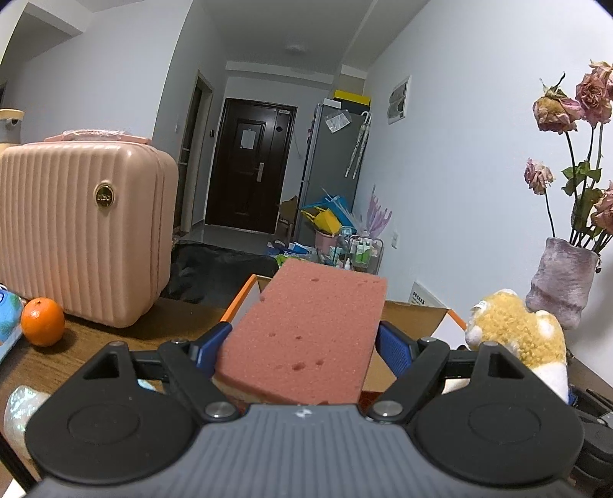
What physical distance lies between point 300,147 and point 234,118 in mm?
1194

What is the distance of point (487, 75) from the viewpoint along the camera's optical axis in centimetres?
86.5

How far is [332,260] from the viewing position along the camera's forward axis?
7.494 ft

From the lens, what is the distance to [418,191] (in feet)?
4.958

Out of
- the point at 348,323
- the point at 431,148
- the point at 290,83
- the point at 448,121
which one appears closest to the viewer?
the point at 348,323

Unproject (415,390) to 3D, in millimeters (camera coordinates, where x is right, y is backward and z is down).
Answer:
(30, -67, 36)

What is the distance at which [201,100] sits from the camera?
335.4 centimetres

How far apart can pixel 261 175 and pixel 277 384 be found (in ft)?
15.102

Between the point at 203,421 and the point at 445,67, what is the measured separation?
70.42 inches

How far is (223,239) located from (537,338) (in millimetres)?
4011

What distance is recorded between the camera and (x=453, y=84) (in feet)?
3.748

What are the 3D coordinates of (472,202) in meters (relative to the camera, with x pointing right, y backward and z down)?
(0.681, -1.010, -0.219)

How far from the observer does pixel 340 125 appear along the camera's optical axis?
2670 millimetres

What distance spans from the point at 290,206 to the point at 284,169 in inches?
28.88

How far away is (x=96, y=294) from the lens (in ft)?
0.920

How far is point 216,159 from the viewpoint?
430.0cm

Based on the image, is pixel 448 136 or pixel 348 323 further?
pixel 448 136

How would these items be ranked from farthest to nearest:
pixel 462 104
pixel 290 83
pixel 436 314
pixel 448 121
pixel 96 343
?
pixel 290 83 → pixel 448 121 → pixel 462 104 → pixel 436 314 → pixel 96 343

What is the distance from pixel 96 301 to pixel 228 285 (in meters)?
0.779

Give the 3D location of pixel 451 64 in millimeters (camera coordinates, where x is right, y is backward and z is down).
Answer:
(793, -1149, -1040)

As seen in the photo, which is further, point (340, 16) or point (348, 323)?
point (340, 16)

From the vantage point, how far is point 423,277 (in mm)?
1338
